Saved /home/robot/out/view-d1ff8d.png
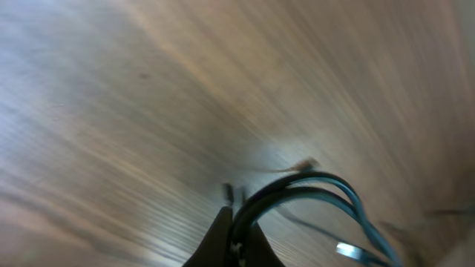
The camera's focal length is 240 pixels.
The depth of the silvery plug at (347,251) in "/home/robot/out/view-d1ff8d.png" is 22 in.
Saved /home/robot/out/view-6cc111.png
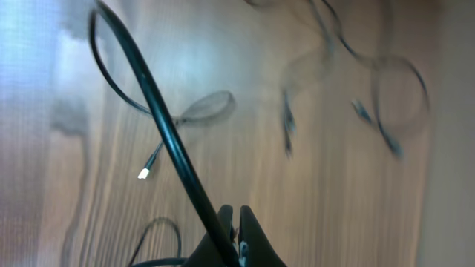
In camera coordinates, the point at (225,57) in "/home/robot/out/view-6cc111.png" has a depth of 14 in.
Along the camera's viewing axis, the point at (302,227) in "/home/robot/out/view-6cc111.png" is 16 in out.
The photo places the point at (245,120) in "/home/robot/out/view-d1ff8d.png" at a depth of 13 in.
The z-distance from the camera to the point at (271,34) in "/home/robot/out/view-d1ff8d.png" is 12 in.
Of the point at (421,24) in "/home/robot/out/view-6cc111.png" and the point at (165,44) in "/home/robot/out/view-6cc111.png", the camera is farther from the point at (421,24) in "/home/robot/out/view-6cc111.png".
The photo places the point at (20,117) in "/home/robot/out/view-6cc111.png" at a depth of 11 in.
